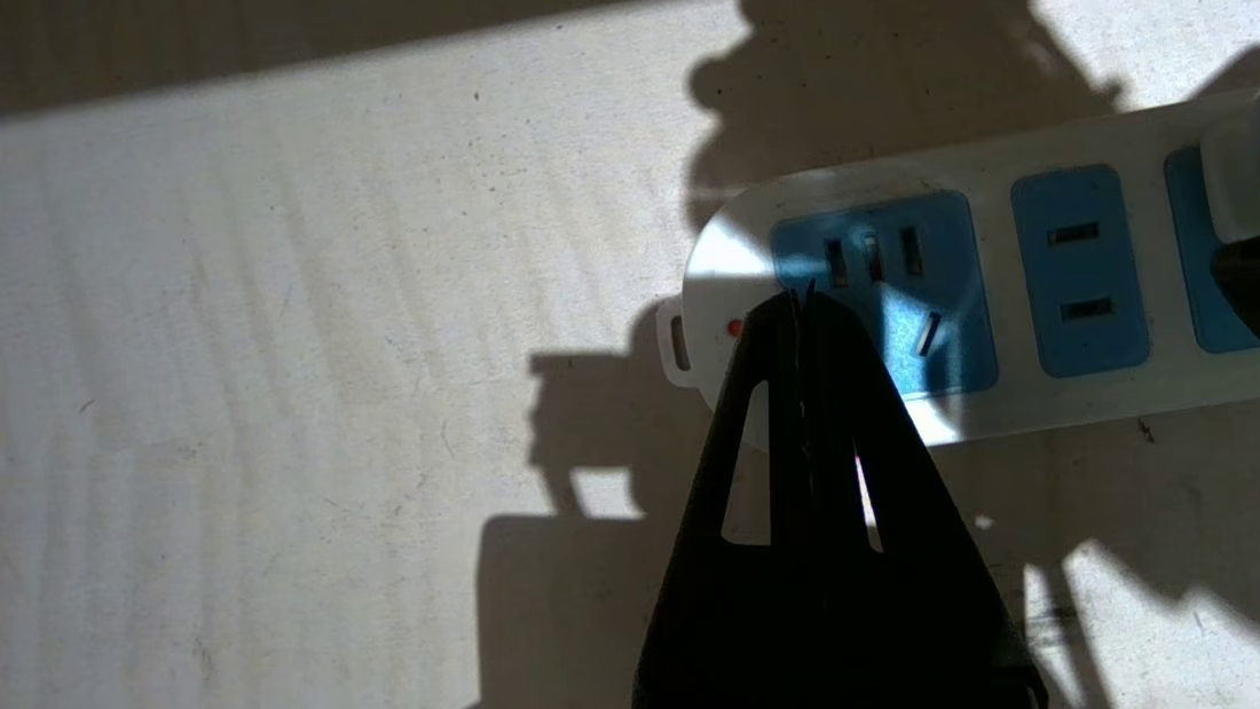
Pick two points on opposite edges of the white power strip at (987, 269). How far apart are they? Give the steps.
Actual size ≈ 4.9 cm
Edge pixels: (964, 145), (1017, 431)
Apparent size = sqrt((1017 - 964)^2 + (431 - 145)^2) = 291 px
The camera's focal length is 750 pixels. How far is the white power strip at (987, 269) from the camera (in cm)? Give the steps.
Distance from the camera = focal length * actual size / apparent size = 750 * 4.9 / 291 = 12.6 cm
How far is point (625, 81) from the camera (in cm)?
16.7
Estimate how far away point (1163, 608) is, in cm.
15.7
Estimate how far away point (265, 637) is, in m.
0.161
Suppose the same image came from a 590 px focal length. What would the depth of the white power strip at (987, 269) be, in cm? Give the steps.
Distance from the camera = focal length * actual size / apparent size = 590 * 4.9 / 291 = 9.9 cm
